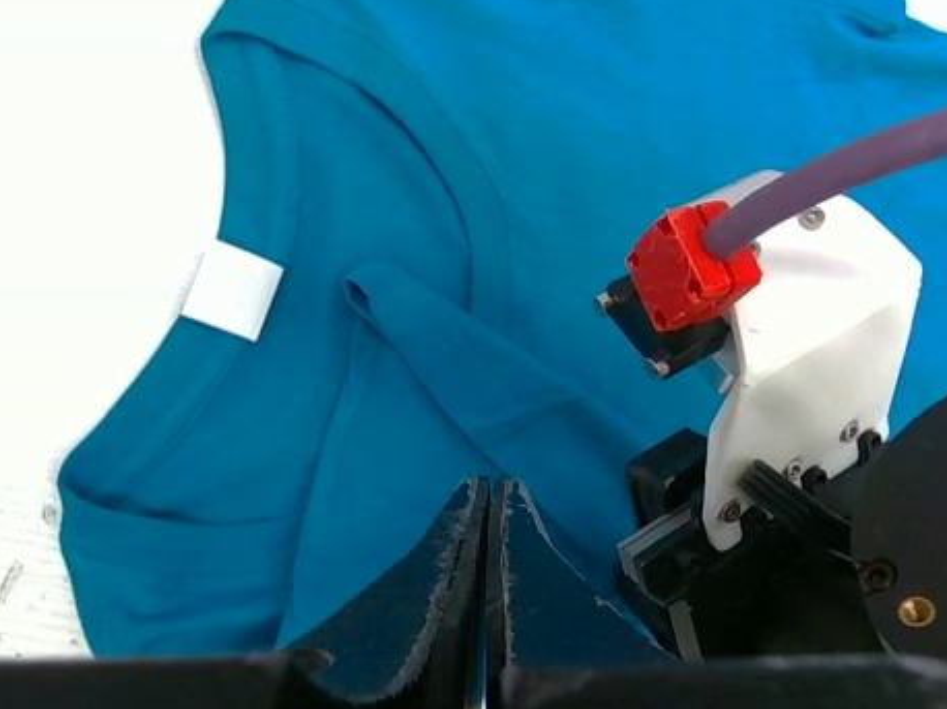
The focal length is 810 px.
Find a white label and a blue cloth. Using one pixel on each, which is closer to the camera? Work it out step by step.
White label: at (232, 290), depth ≈ 25.7 cm
Blue cloth: at (505, 56), depth ≈ 29.9 cm
Depths: 25.7 < 29.9
Closer to the camera: white label
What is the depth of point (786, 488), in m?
0.179
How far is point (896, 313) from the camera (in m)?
0.163
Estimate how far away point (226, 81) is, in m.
0.260
